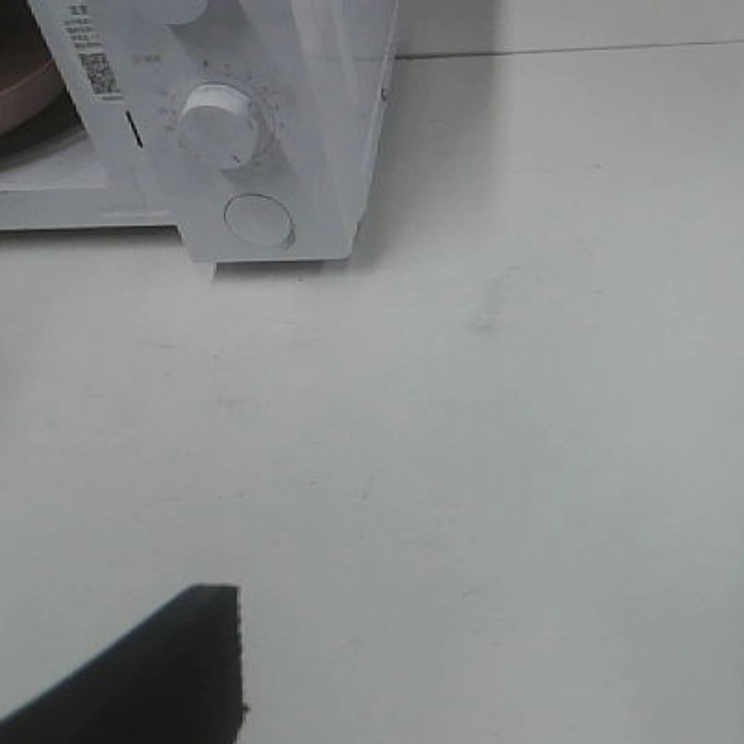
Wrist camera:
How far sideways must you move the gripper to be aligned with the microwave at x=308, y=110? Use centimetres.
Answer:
8.7 centimetres to the left
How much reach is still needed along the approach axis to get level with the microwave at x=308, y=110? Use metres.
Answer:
~0.372 metres
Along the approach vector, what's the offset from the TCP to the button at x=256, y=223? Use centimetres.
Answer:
~40.6 centimetres
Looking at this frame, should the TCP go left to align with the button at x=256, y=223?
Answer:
yep
